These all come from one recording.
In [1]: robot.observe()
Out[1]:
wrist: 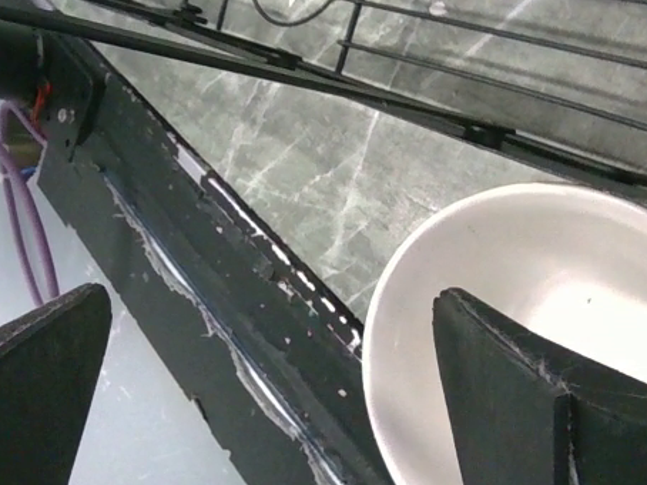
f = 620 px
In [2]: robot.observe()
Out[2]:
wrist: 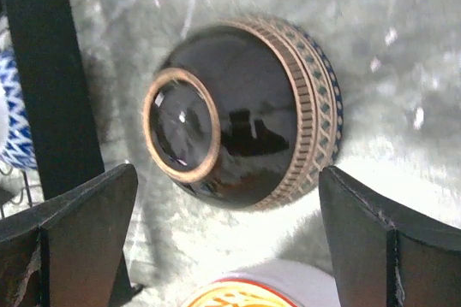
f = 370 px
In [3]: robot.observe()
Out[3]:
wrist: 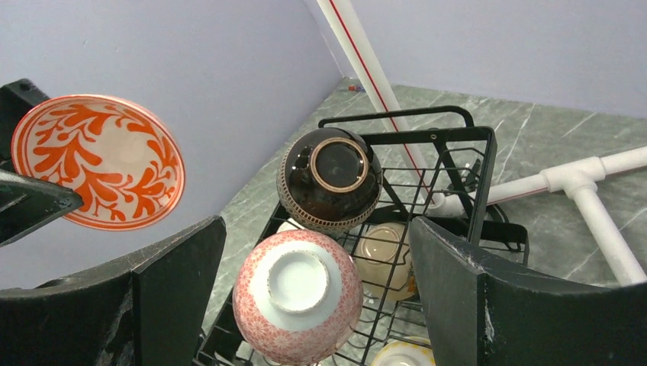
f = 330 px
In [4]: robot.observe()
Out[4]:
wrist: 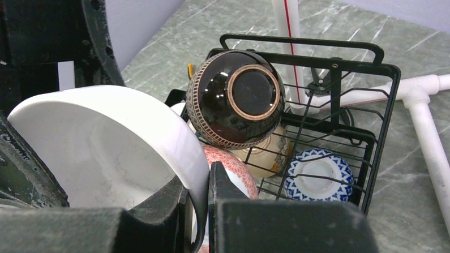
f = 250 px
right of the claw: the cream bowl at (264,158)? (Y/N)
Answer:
Y
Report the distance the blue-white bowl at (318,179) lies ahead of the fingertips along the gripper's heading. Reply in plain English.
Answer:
About 10.5 cm along the axis.
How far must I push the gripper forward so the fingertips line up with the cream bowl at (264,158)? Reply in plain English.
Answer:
Something like 15.5 cm.
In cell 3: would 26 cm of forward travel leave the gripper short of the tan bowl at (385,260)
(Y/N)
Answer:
N
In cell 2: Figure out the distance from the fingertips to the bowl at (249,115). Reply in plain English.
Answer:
roughly 2.9 cm
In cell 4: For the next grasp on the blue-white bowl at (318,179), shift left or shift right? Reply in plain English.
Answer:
Right.
